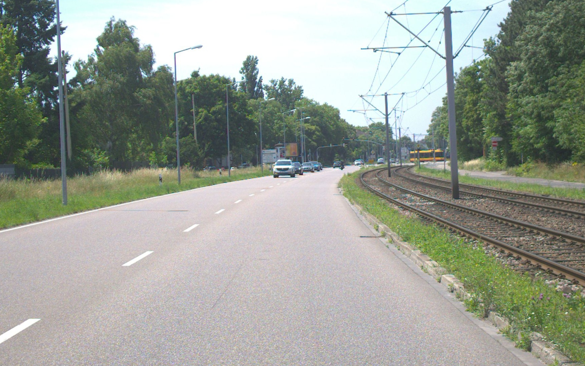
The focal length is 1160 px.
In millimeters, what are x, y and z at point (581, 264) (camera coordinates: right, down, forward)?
(4407, 1241, 17739)

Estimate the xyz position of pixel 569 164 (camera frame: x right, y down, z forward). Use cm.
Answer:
(1901, -125, 7971)

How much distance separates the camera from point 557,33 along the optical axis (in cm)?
7876

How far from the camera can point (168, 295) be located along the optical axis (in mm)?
13785

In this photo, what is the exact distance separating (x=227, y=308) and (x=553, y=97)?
68458mm

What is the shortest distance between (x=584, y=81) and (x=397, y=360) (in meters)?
63.7

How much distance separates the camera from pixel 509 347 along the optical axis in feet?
32.7

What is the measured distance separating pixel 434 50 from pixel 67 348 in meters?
36.4

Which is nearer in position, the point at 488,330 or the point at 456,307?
the point at 488,330

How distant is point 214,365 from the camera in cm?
892

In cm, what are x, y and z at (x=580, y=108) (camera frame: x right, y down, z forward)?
(1809, -467, 7282)

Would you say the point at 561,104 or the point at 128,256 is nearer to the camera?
the point at 128,256

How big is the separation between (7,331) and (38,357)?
173cm

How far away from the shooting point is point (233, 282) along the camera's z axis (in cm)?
1541

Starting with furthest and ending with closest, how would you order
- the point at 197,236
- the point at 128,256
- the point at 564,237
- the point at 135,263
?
the point at 197,236
the point at 564,237
the point at 128,256
the point at 135,263

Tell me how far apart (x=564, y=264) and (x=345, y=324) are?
7.51 meters

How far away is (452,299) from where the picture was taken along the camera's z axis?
539 inches

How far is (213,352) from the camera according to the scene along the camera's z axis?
961cm

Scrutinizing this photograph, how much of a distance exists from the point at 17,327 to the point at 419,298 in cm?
487

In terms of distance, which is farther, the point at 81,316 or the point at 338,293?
the point at 338,293

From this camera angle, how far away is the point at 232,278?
52.4 ft

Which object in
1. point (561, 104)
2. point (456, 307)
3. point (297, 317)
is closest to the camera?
point (297, 317)

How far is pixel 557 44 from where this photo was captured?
78.6m
